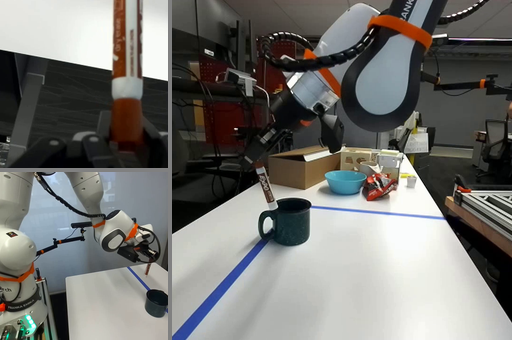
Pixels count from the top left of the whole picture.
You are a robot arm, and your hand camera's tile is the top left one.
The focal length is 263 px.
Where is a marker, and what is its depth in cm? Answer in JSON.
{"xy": [128, 26], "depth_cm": 15.6}
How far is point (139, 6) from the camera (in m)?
0.159
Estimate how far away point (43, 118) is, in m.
2.646
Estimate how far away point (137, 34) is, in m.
0.156
